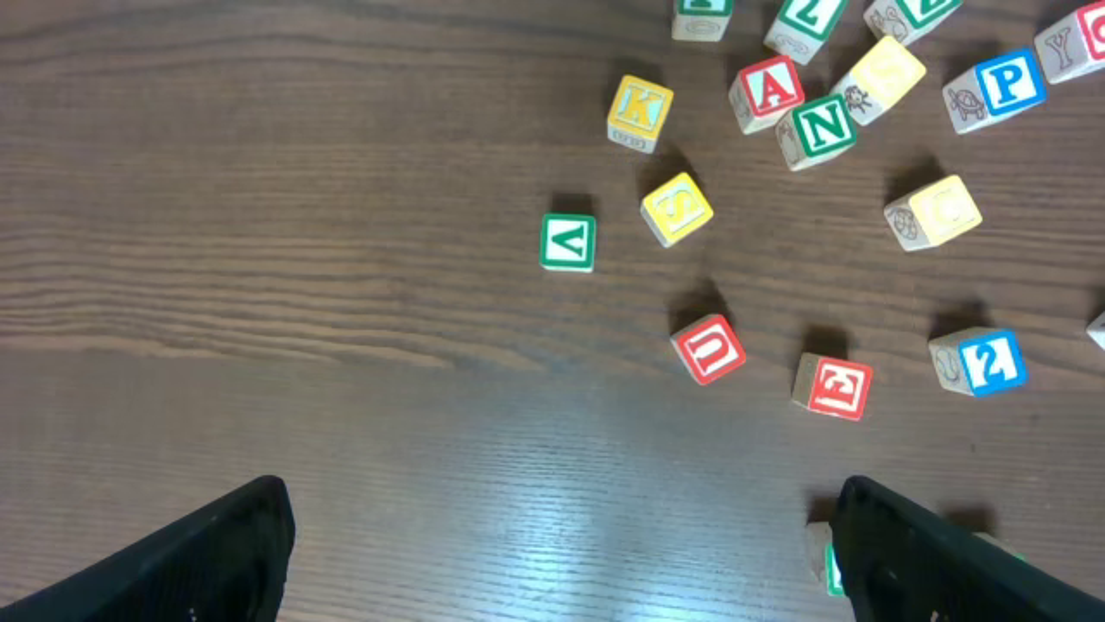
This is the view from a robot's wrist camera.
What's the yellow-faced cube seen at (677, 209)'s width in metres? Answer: 0.03 metres
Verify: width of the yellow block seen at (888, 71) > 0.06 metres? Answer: no
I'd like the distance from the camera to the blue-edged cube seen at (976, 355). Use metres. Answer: 0.30 metres
